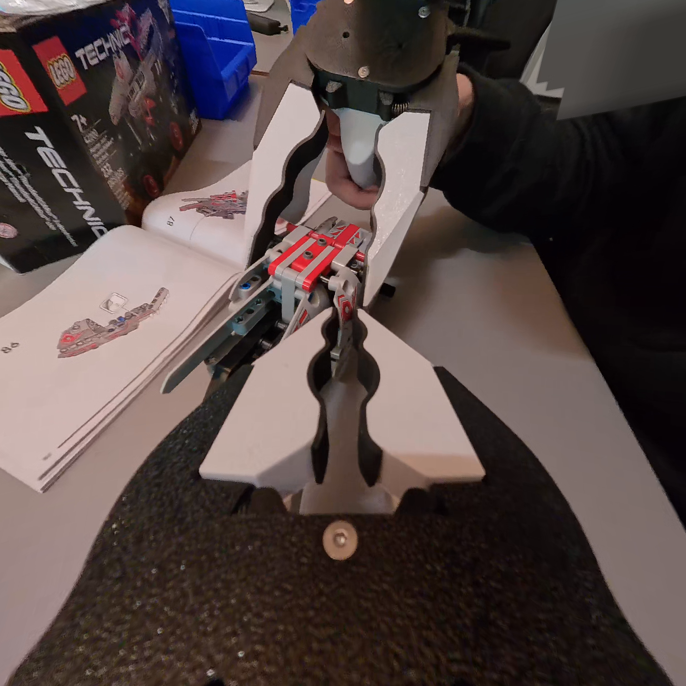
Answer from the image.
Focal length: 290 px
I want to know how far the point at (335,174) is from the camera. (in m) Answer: 0.216 metres
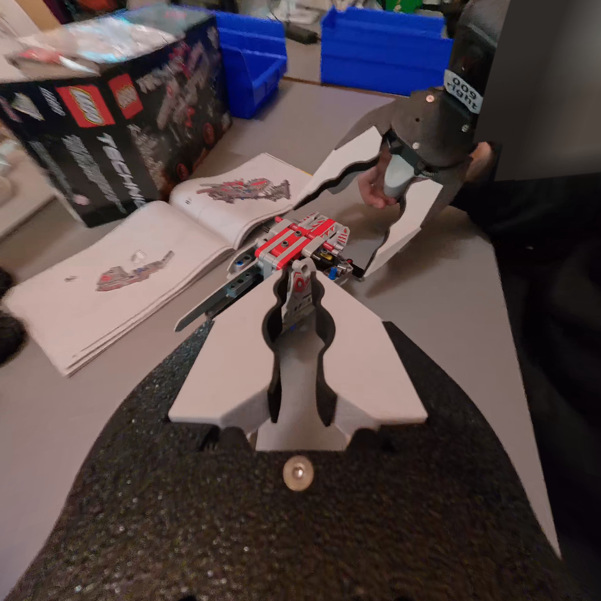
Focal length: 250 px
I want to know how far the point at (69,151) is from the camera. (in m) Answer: 0.250 metres
